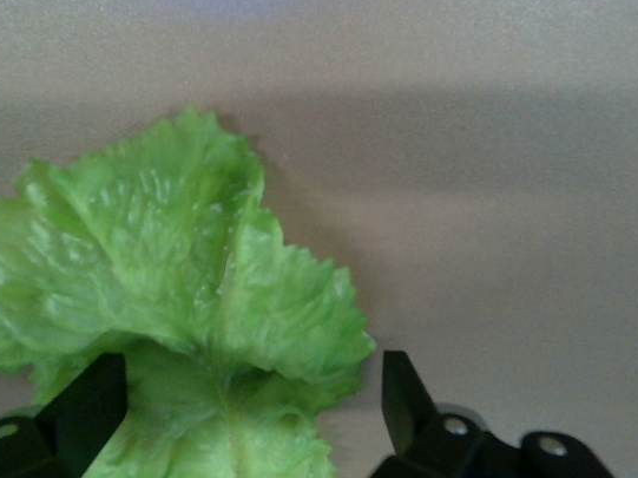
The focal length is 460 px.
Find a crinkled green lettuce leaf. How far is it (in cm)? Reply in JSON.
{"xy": [156, 300], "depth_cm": 12.7}
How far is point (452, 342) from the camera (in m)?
0.155
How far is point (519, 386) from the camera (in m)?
0.161
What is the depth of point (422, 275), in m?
0.147
